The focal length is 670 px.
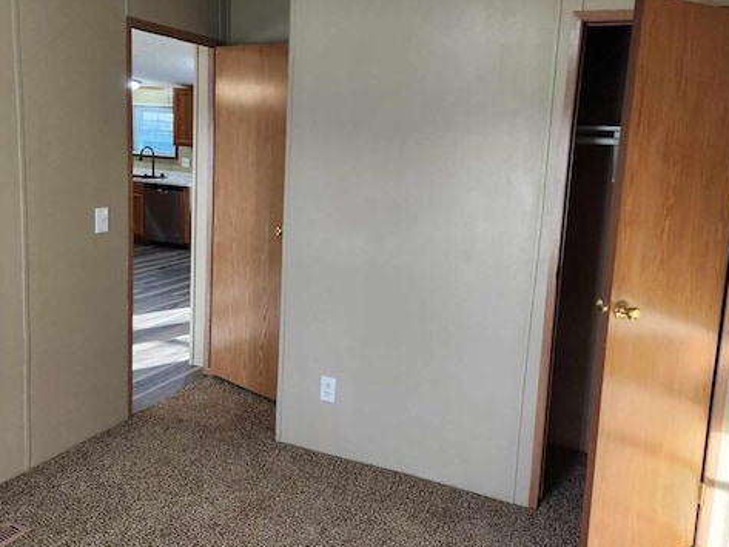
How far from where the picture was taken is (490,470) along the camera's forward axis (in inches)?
113

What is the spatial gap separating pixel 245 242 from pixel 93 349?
1.01 metres

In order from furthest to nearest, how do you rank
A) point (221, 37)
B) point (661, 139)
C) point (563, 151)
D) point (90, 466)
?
point (221, 37), point (90, 466), point (563, 151), point (661, 139)

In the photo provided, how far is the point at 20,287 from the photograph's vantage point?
9.07 ft

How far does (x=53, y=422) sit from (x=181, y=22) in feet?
6.68

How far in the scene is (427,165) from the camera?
109 inches

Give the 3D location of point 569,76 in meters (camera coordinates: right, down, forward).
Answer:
(0.77, -0.74, 2.46)

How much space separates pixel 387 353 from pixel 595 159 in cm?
140

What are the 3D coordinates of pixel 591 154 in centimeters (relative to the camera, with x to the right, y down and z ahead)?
(111, -58, 324)

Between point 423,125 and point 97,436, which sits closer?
point 423,125

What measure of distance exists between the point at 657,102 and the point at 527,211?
2.20 feet

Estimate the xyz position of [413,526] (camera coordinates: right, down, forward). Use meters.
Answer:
(0.19, 0.98, 2.64)

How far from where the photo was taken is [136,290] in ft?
20.0

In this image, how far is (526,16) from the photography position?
2.50 metres

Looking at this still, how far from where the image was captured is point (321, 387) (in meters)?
3.15

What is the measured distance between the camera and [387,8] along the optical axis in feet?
8.95

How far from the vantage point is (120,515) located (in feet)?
8.57

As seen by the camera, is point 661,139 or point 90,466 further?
point 90,466

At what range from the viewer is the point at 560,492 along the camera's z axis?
295cm

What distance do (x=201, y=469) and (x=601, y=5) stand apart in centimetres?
250

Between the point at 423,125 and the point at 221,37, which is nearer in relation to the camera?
the point at 423,125

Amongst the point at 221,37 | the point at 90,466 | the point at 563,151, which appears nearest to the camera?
the point at 563,151

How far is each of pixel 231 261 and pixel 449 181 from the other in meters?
1.63
